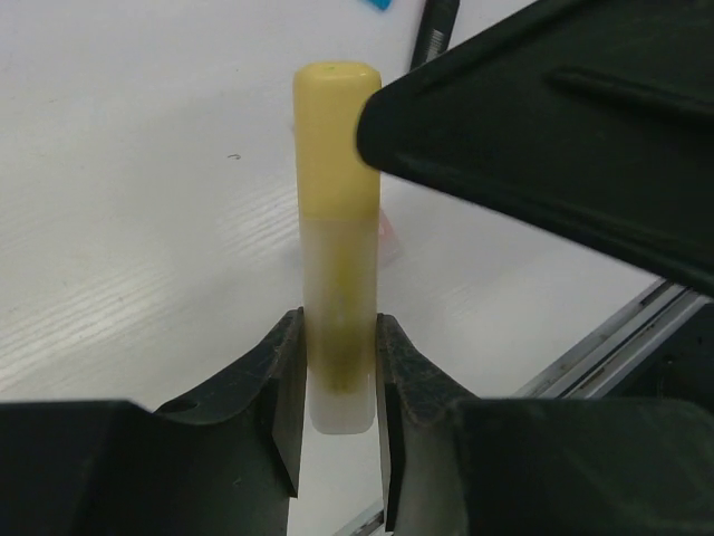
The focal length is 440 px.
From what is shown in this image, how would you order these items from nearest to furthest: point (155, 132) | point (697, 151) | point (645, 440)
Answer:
point (645, 440), point (697, 151), point (155, 132)

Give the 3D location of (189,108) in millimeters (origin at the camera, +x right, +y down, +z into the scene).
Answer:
(-109, -105, 276)

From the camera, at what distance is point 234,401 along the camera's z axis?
76mm

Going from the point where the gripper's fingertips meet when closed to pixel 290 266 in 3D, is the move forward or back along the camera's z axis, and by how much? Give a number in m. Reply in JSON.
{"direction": "forward", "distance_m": 0.136}

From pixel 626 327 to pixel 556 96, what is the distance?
1.229 ft

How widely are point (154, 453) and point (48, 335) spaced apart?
0.244 metres

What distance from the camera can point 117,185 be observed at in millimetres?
257

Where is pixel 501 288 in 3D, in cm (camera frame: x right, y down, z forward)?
(10.9, 1.1, 33.7)

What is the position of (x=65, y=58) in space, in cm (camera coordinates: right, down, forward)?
(-17.5, -12.8, 25.6)

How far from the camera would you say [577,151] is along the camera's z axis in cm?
7.1

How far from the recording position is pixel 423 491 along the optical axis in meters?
0.055

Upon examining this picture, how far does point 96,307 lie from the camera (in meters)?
0.246

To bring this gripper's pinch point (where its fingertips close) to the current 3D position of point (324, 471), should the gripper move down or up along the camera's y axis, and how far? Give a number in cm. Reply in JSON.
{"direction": "down", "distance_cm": 11.0}

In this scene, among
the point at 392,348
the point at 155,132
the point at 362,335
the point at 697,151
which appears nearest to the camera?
the point at 697,151

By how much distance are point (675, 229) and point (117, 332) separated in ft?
0.865

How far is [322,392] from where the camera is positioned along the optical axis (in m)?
0.148

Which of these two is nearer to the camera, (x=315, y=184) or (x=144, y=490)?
(x=144, y=490)

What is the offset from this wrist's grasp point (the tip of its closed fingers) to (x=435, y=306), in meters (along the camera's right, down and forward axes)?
(0.060, 0.007, 0.167)

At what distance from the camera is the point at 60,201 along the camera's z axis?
24.7 centimetres

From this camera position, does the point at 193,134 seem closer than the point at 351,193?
No

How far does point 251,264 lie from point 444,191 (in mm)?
216

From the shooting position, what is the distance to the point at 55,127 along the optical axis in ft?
0.820

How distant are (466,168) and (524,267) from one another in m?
0.294

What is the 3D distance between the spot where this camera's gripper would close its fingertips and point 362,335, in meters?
0.012

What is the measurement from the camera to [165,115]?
0.271 metres

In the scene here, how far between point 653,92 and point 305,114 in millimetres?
79

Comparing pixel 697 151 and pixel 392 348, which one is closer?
pixel 697 151
